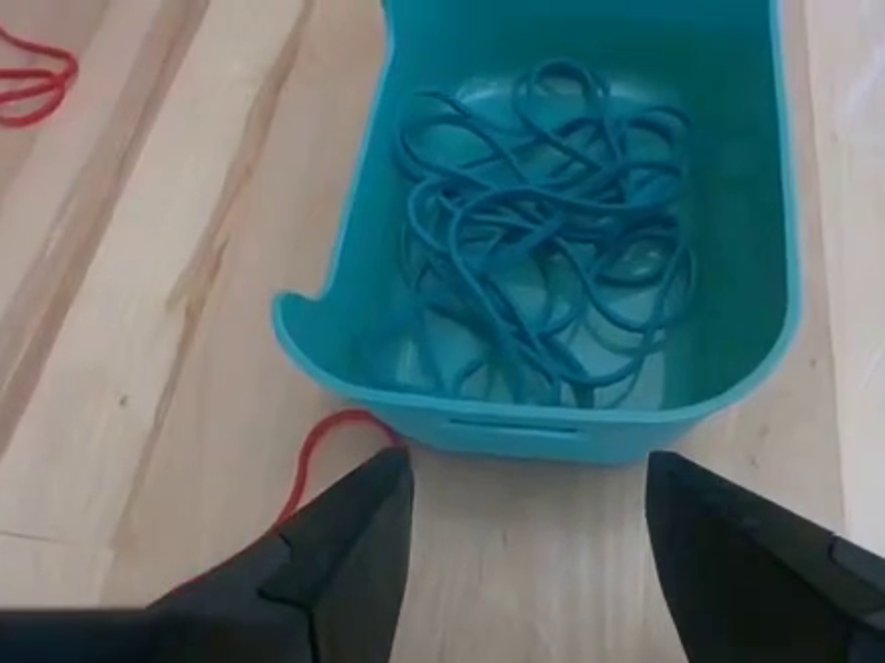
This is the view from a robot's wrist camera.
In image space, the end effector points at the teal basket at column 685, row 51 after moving up.
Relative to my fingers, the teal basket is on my right.
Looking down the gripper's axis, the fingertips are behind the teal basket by 124 mm.
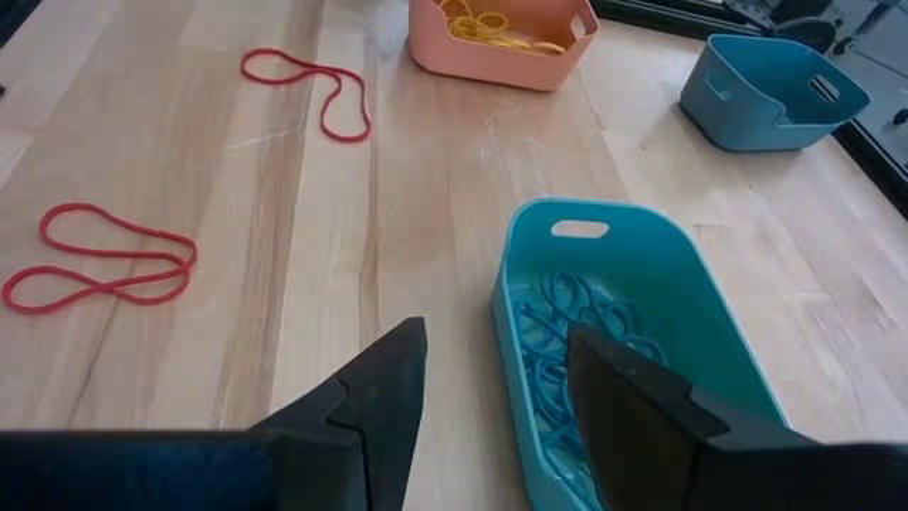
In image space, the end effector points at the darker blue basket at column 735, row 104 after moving up.
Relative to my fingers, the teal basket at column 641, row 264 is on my right.
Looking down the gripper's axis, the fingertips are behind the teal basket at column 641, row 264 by 146 mm.
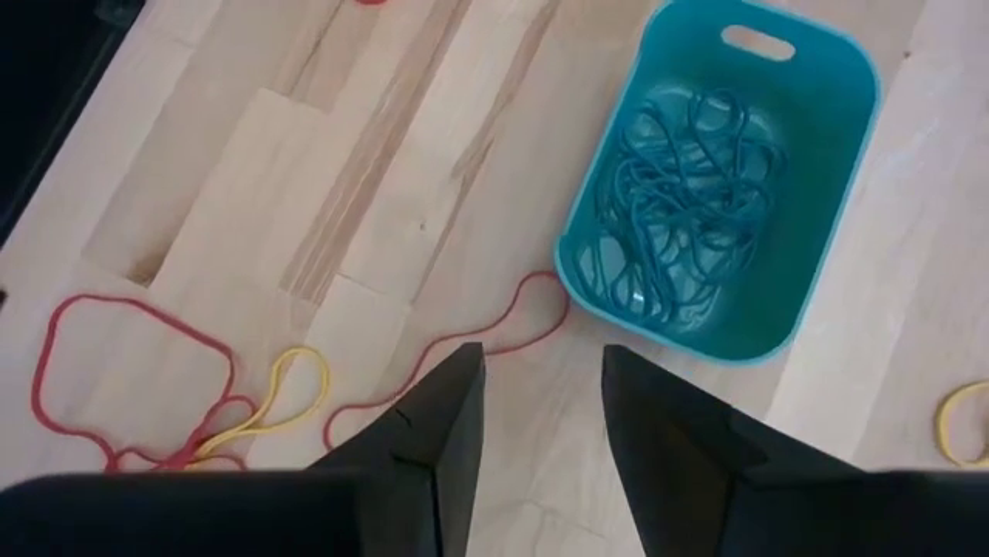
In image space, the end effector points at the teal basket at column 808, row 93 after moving up.
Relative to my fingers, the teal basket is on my right.
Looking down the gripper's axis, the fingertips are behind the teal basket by 159 mm.
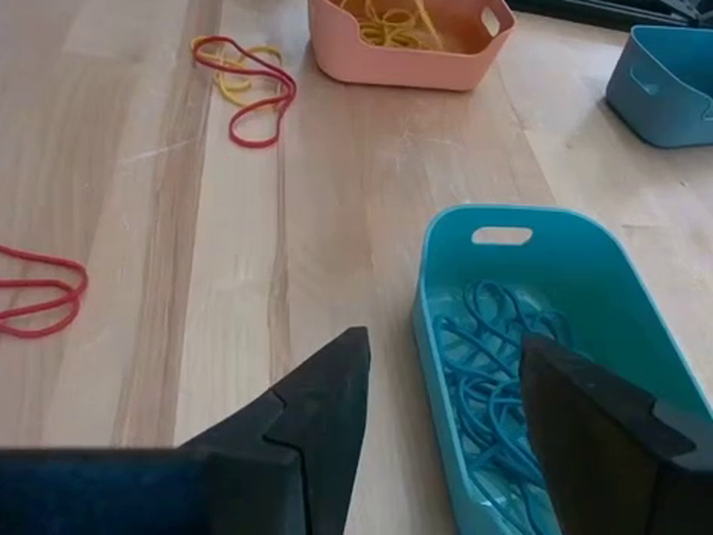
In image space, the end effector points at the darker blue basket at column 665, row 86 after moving up.
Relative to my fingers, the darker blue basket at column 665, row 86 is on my right.
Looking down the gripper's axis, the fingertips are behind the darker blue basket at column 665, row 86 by 321 mm.
